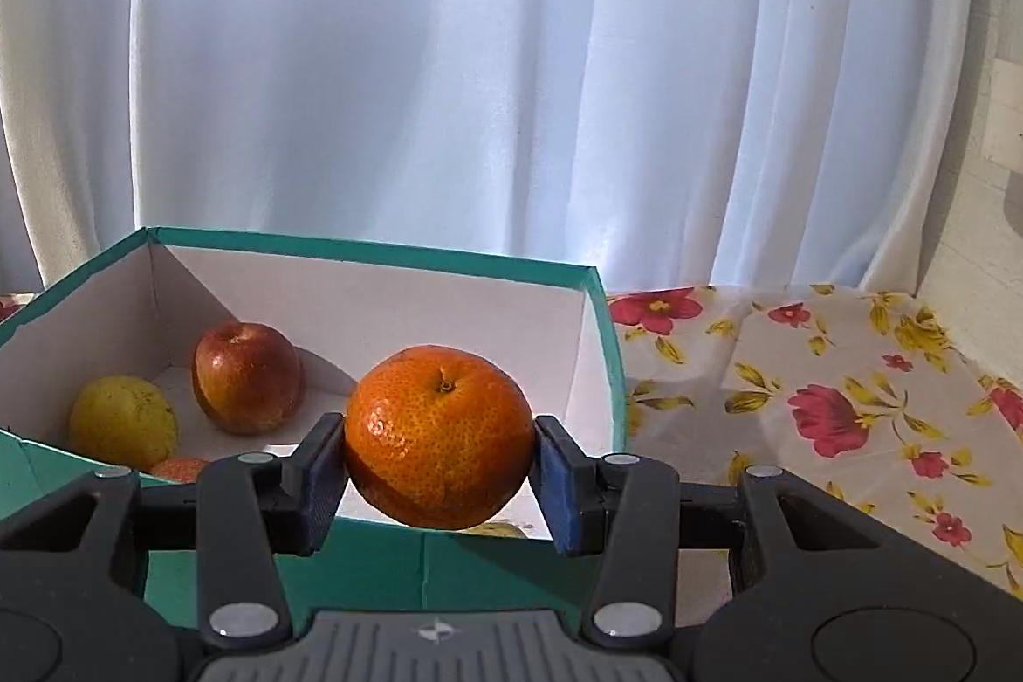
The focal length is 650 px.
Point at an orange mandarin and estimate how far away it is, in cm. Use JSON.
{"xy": [438, 435], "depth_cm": 11.9}
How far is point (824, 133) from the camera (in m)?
0.48
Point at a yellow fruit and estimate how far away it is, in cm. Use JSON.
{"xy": [124, 418], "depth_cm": 31.5}
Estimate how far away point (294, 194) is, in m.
0.51
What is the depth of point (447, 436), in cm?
11.9
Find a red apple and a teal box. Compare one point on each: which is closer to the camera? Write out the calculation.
Red apple: at (247, 375), depth ≈ 35.9 cm
Teal box: at (34, 456), depth ≈ 20.2 cm
Depths: 20.2 < 35.9
Closer: teal box
